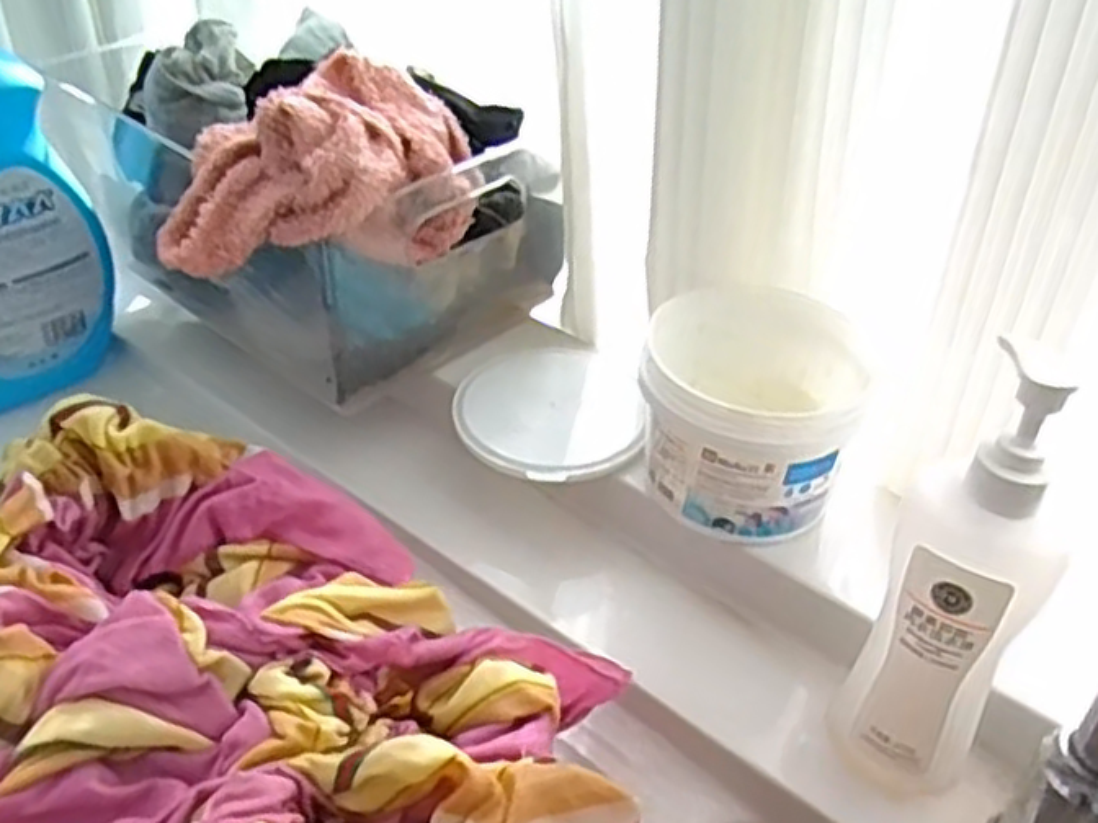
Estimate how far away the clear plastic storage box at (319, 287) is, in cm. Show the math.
Edge pixels: (50, 139), (563, 231)
True size ≈ 36.3 cm
Size in the image = √((563 - 50)² + (231 - 139)²) = 521 px
Focal length ≈ 1040 px
Depth = focal length × true size / size in the image = 1040 × 36.3 / 521 = 72.5 cm
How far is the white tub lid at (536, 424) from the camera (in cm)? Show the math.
Edge pixels: (451, 415), (645, 415)
True size ≈ 12.3 cm
Size in the image = 645 - 451 = 194 px
Depth = focal length × true size / size in the image = 1040 × 12.3 / 194 = 65.9 cm
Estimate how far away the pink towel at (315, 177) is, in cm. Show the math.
Edge pixels: (162, 225), (469, 223)
True size ≈ 17.6 cm
Size in the image = √((469 - 162)² + (225 - 223)²) = 307 px
Depth = focal length × true size / size in the image = 1040 × 17.6 / 307 = 59.6 cm
